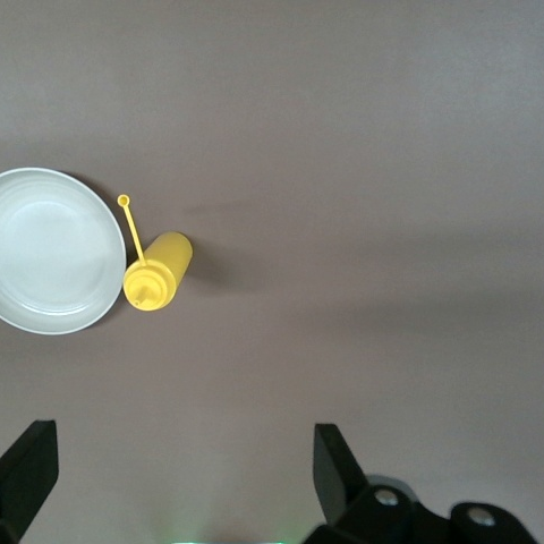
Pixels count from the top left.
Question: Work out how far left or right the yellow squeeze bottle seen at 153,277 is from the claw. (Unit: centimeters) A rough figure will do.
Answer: left by 4 centimeters

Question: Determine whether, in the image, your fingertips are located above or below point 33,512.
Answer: above

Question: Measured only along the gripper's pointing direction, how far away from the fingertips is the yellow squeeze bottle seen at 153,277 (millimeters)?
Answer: ~218 millimeters

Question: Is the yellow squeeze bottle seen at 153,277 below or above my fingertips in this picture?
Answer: above

